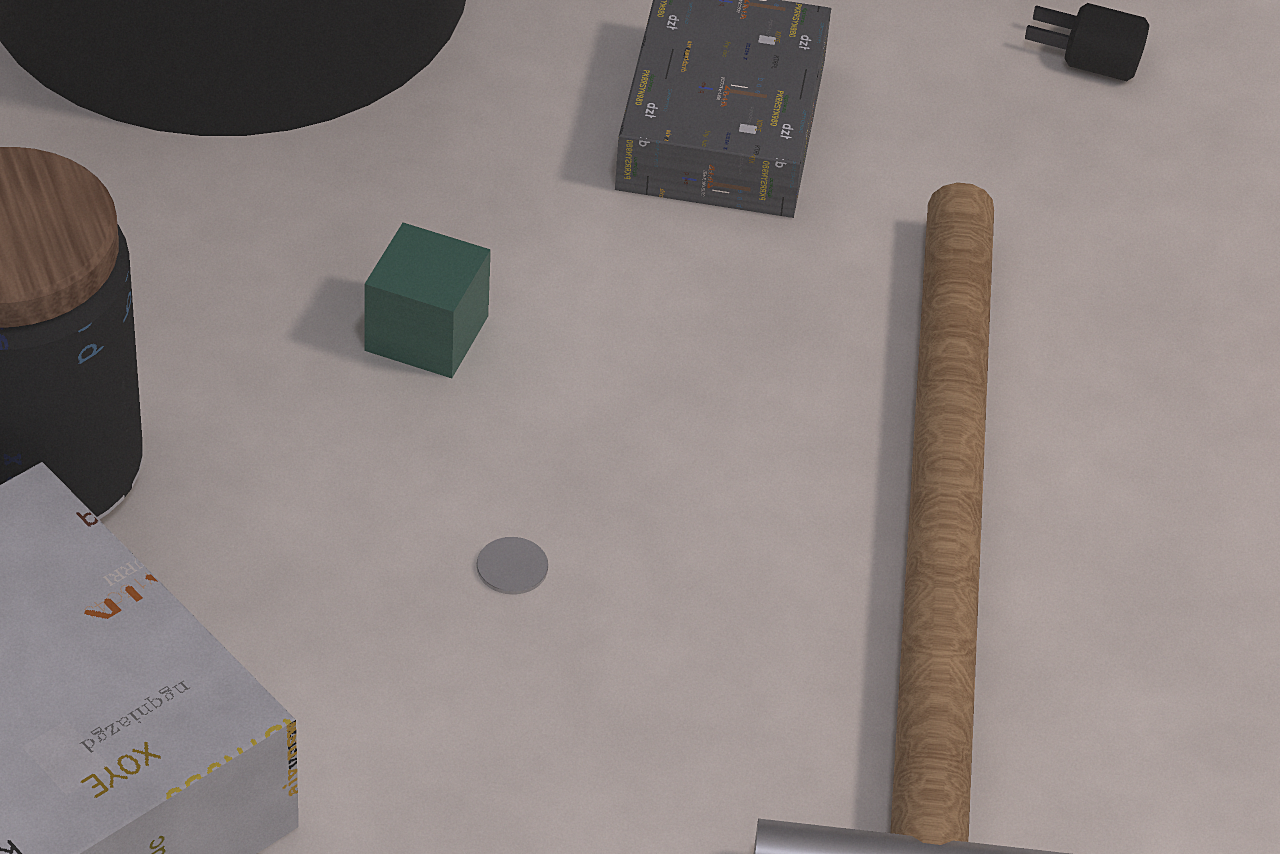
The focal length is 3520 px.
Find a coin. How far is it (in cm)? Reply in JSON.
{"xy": [512, 565], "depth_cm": 120.1}
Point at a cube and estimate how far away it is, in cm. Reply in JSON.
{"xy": [426, 300], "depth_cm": 124.0}
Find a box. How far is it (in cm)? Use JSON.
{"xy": [724, 103], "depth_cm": 132.6}
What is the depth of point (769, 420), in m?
1.26
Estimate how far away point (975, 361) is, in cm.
125.0
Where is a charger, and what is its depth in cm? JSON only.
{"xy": [1095, 39], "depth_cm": 138.0}
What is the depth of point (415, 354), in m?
1.26
